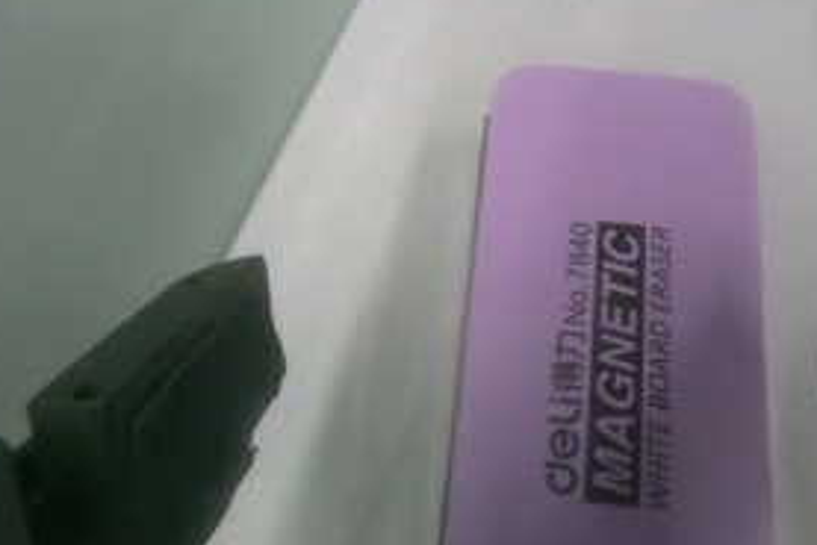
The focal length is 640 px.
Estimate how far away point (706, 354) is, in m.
0.106
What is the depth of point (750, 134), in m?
0.121
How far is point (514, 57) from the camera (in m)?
0.157
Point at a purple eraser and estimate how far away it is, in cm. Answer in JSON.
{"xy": [609, 499], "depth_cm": 9.7}
